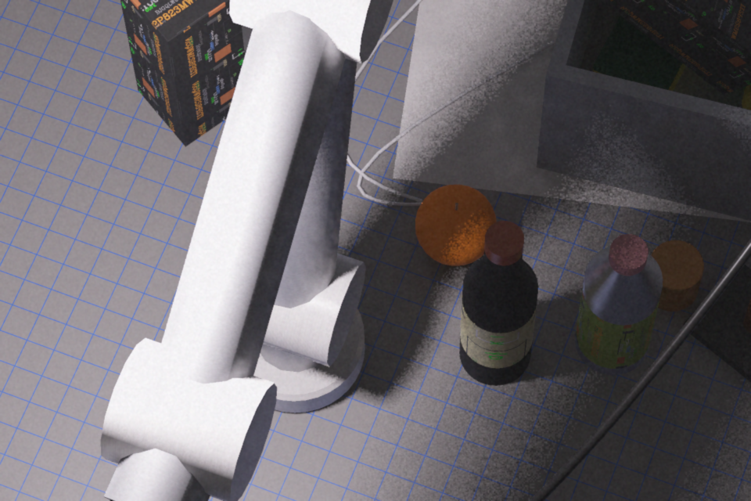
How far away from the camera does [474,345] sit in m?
2.164

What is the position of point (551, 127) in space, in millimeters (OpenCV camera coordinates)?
(147, -102, 2233)

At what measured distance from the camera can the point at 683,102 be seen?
2142mm

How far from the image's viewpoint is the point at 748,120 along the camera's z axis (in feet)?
7.004

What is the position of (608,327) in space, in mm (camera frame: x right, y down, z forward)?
(186, 62, 2139)

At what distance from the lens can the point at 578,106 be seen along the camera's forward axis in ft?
7.168

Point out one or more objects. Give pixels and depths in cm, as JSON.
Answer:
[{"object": "bottle", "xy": [498, 308], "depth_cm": 208.9}]

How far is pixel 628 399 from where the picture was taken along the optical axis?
2.005m

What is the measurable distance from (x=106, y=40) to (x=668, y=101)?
1.728 ft

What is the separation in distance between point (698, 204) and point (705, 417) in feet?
0.629

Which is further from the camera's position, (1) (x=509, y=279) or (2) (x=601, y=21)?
(2) (x=601, y=21)

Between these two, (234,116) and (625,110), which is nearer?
(234,116)

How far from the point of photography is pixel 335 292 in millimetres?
2089

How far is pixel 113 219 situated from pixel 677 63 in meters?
0.504

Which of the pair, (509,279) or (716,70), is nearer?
(509,279)

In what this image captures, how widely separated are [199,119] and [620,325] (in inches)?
16.56

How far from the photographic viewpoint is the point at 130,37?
2.247 meters

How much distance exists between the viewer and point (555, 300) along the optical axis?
2257 millimetres
